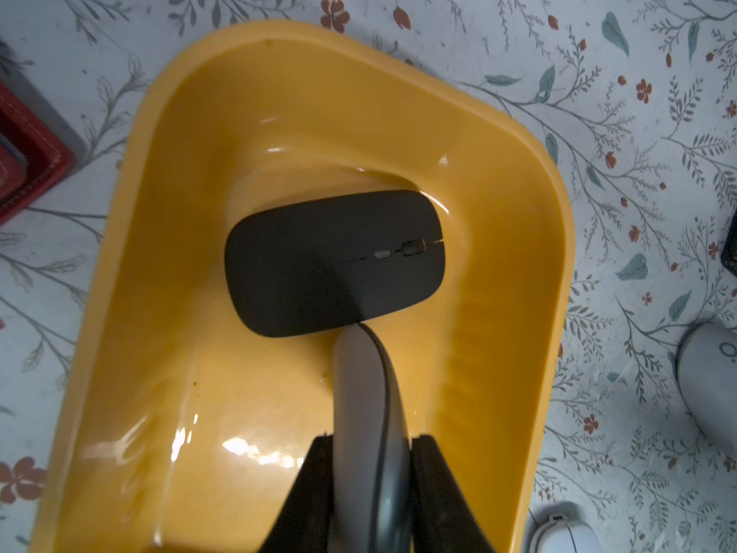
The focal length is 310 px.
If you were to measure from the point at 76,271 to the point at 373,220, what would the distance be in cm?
13.2

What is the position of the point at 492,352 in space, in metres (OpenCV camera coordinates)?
(0.062, 0.036, 0.154)

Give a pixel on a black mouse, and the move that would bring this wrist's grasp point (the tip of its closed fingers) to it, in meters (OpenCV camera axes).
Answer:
[335,261], offset (-0.016, -0.057, 0.048)

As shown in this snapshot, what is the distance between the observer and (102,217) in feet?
0.45

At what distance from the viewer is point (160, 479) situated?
5.59 inches

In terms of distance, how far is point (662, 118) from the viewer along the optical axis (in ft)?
0.78

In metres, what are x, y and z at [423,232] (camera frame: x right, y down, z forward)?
(0.028, -0.021, 0.155)

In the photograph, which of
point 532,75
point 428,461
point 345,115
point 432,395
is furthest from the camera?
point 532,75

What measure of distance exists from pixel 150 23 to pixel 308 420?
19.1cm

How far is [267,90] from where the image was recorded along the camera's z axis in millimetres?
120

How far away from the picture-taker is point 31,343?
132 mm

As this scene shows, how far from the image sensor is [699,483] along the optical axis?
0.27 m

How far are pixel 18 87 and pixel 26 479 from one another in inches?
6.06

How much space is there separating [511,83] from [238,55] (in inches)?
6.77

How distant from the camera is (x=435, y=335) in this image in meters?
0.18

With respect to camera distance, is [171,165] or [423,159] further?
[423,159]

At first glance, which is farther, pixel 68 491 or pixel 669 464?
pixel 669 464

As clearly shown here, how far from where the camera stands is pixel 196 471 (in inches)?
5.84
